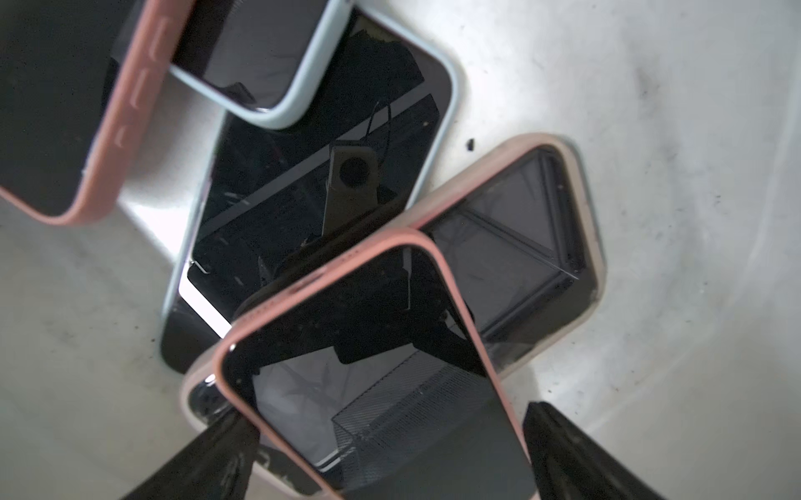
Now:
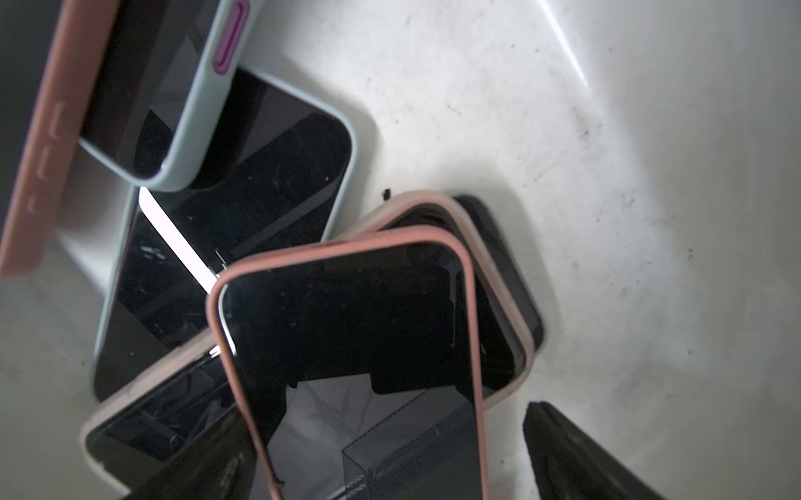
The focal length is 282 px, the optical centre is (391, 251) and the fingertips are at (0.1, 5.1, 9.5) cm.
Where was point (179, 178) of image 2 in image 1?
[291, 114]
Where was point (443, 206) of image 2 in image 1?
[557, 147]
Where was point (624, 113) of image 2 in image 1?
[681, 75]
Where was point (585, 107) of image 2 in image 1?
[647, 69]
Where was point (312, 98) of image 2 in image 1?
[417, 39]
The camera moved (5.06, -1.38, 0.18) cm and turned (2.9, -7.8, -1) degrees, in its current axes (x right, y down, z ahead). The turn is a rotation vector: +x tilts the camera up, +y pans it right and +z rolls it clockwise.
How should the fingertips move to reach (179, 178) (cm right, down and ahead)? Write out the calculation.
Match in image 1: (291, 114)
Lens distortion: small
With the camera's turn undone = (291, 114) rotated by (-2.9, 7.8, 1) degrees = (336, 135)
Shift in x = 336 - 179 = 157 px
Pixels from centre = 336 - 391 = -55 px
Depth = (focal length * move right - pixels from centre * move ahead) / shift = (282 * 5.06 - (-55) * 0.18) / 157 = (1426.92 - (-9.9)) / 157 = 1436.82 / 157 = 9.2 cm
Right of the camera ~ -6.9 cm
Down from the camera ~ -2.2 cm
Offset = (right, down, depth) - fingertips = (-6.9, -2.2, 9.2) - (0.1, 5.1, 9.5) = (-7.0, -7.3, -0.3) cm
Between the fingers? no
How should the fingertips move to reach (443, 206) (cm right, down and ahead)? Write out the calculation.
Match in image 1: (557, 147)
Lens distortion: small
With the camera's turn undone = (557, 147) rotated by (-2.9, 7.8, 1) degrees = (612, 157)
Shift in x = 612 - 443 = 169 px
Pixels from centre = 612 - 391 = 221 px
Depth = (focal length * move right - pixels from centre * move ahead) / shift = (282 * 5.06 - 221 * 0.18) / 169 = (1426.92 - 39.78) / 169 = 1387.14 / 169 = 8.2 cm
Right of the camera = (x - centre x) * depth / focal length = (443 - 391) * 8.2 / 282 = 1.5 cm
Down from the camera = (y - centre y) * depth / focal length = (206 - 251) * 8.2 / 282 = -1.3 cm
Offset = (right, down, depth) - fingertips = (1.5, -1.3, 8.2) - (0.1, 5.1, 9.5) = (1.4, -6.4, -1.3) cm
Between the fingers? no
